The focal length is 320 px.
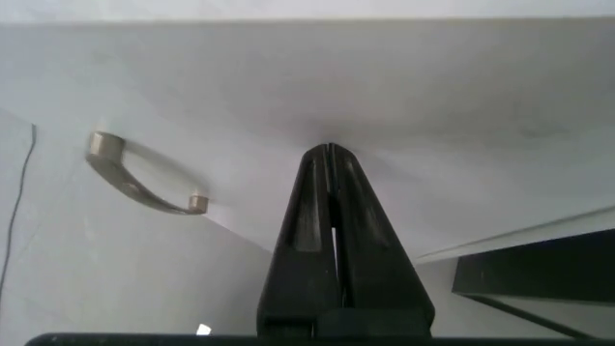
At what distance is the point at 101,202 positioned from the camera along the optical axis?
3.193ft

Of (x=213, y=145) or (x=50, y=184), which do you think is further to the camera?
(x=50, y=184)

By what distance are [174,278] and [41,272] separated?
0.43 m

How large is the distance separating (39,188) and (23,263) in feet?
0.77

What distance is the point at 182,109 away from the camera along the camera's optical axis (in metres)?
0.16

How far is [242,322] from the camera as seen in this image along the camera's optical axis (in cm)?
84.3

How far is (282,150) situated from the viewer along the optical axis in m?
0.18

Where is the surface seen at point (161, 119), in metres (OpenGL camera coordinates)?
(-0.081, 0.030, -0.173)

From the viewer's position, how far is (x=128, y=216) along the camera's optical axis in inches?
37.32

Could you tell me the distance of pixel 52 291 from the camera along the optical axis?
92.3cm

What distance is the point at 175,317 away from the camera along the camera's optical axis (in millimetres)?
866

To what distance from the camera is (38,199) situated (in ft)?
3.31

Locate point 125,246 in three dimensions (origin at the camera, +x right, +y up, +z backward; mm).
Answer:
(-544, -221, -931)

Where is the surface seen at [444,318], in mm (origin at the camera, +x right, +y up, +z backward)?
(334, -356, -771)

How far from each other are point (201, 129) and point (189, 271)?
0.83 meters

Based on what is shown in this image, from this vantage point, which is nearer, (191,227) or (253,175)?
(253,175)

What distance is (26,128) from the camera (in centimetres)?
109.5

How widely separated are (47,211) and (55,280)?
0.22 metres

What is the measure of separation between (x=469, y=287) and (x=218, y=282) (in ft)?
2.09

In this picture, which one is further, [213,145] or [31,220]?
[31,220]

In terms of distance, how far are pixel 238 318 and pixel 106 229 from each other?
1.605 ft
